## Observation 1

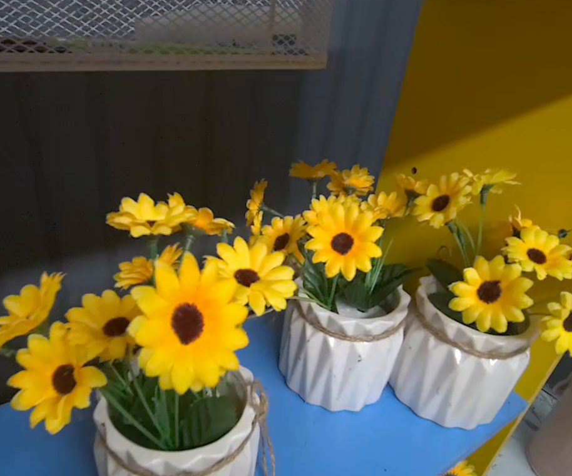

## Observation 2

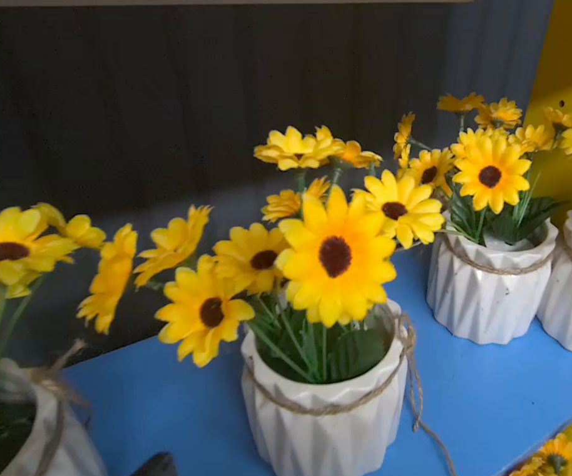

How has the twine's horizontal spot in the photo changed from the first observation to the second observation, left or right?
Right

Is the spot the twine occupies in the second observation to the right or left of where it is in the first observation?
Right

